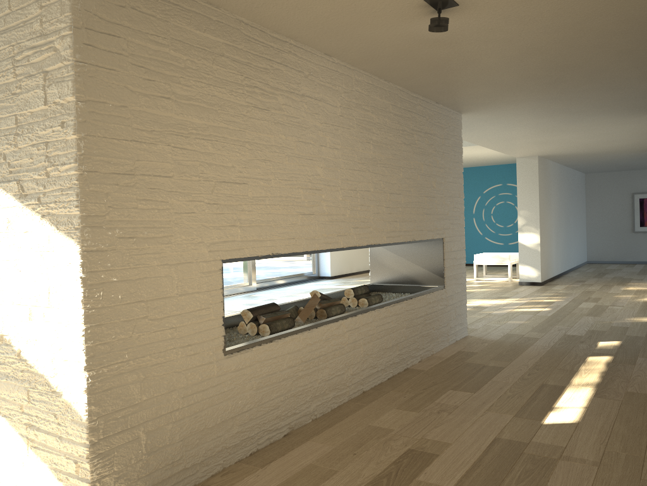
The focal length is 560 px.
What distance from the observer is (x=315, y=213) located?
9.75 feet

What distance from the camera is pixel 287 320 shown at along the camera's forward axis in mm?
3183

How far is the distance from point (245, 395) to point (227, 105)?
127 centimetres

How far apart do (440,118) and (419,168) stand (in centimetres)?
61

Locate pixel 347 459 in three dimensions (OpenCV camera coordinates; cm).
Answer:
(10, 97, 242)

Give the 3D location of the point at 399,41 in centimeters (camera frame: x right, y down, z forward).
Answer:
(39, -101, 290)

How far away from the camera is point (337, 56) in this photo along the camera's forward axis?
3132 millimetres

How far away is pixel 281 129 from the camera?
107 inches

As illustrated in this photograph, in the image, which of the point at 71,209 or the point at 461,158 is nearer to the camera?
the point at 71,209

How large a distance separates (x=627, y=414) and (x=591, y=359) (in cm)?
119

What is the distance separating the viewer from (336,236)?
3.14 metres

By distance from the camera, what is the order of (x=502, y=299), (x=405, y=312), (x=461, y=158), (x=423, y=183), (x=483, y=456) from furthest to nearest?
(x=502, y=299)
(x=461, y=158)
(x=423, y=183)
(x=405, y=312)
(x=483, y=456)

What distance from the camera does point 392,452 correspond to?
8.16ft

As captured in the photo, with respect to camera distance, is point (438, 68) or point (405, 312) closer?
point (438, 68)

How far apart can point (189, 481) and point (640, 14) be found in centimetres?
287

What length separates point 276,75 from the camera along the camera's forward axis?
8.87 feet

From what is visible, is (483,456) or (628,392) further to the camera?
(628,392)

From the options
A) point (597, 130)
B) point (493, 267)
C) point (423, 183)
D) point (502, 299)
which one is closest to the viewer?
point (423, 183)

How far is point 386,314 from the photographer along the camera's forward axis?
365cm

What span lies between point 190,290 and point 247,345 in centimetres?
44

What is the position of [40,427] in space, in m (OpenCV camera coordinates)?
(-1.00, 0.68, 1.99)

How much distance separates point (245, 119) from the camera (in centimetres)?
251

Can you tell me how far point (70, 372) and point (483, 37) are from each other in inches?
96.2
